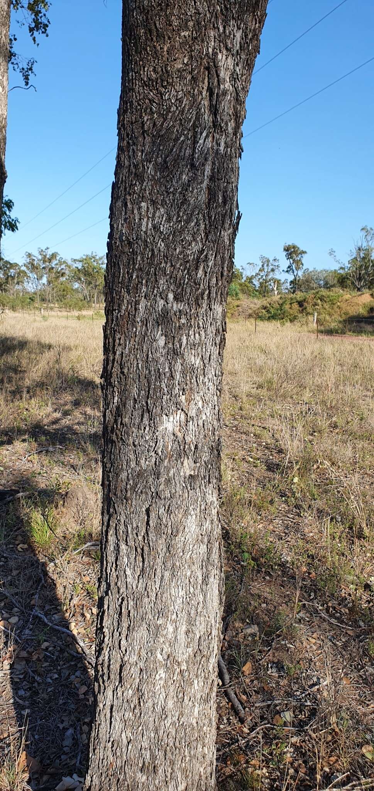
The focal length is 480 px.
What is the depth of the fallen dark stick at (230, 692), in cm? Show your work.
Edge pixels: (218, 660), (243, 723)
True span ≈ 33.5 cm
Apparent span = √((243 - 218)² + (723 - 660)²) = 68 px
Depth = focal length × true span / apparent span = 480 × 33.5 / 68 = 236.5 cm
